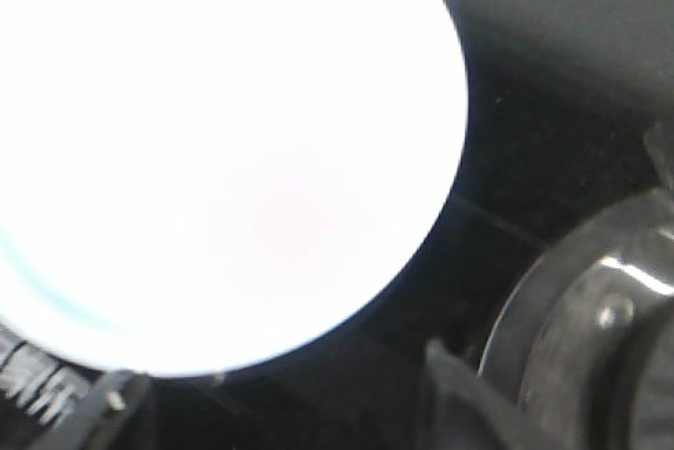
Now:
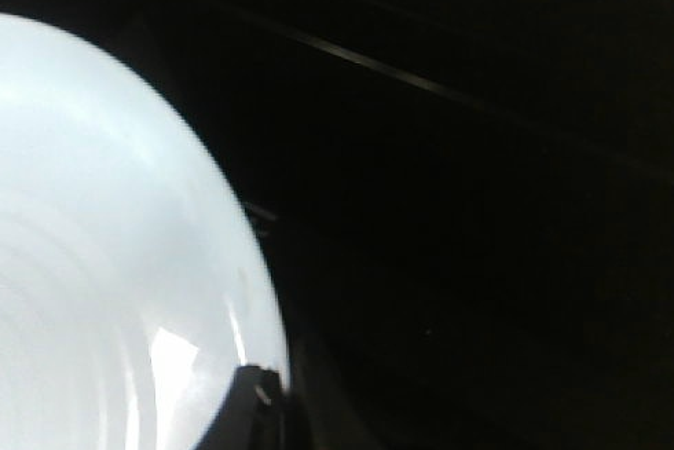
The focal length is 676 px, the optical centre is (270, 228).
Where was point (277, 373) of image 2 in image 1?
on the gripper
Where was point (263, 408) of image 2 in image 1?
on the gripper
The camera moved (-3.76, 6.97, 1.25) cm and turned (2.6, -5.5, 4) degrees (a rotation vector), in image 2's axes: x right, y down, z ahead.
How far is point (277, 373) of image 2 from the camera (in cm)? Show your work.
Match in image 1: it moves with the camera, so can't triangulate
Depth by eye ≈ 10.7 cm
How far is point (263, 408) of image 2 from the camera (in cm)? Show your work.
Match in image 1: it moves with the camera, so can't triangulate
Depth by eye ≈ 9.6 cm
